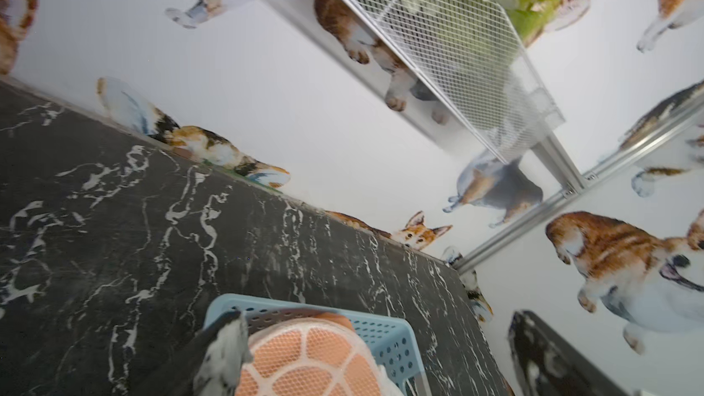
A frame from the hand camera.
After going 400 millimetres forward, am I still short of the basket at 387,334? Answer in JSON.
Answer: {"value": false}
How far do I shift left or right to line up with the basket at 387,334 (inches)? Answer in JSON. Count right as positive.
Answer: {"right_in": 0.4}
